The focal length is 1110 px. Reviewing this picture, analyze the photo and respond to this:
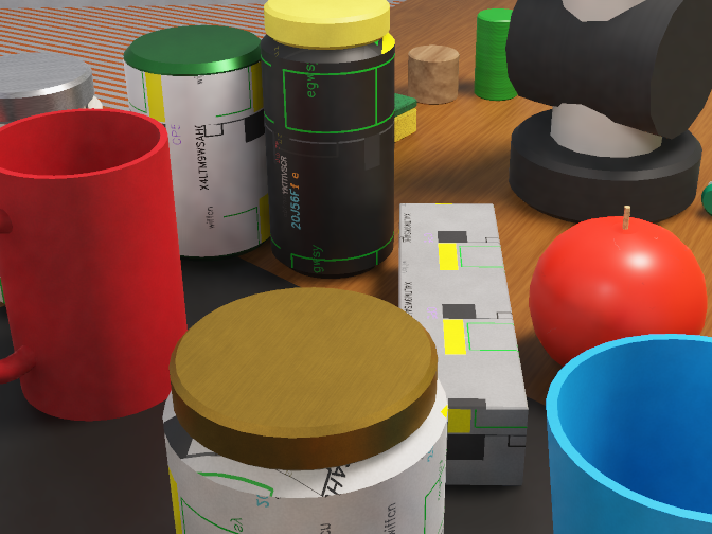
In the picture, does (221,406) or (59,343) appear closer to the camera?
(221,406)

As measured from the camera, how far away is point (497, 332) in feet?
1.514

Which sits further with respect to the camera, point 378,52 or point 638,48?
point 638,48

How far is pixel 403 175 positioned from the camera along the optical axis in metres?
0.698

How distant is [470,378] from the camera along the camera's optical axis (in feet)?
1.416

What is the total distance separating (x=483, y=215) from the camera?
558mm

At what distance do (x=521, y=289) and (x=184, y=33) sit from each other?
8.79 inches

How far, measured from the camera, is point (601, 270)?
1.496 ft

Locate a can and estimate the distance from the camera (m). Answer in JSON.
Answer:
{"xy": [208, 132], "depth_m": 0.560}

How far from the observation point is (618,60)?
0.588 meters

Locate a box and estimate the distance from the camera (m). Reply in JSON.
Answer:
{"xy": [467, 336], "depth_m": 0.459}

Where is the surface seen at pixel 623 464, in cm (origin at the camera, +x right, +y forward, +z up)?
(8.3, 34.3, -6.2)

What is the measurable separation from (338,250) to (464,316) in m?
0.113

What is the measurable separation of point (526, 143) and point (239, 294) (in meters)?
0.199

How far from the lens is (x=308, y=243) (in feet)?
1.860

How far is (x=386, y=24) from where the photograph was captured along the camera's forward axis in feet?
1.750

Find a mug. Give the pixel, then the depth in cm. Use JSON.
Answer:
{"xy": [74, 263], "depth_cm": 43.8}

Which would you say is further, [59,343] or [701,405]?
[59,343]

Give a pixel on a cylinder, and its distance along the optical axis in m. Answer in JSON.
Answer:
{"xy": [432, 74], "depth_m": 0.796}

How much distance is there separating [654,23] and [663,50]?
0.048ft

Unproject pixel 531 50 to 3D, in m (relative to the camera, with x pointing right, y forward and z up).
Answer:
(0.099, 0.622, 0.122)
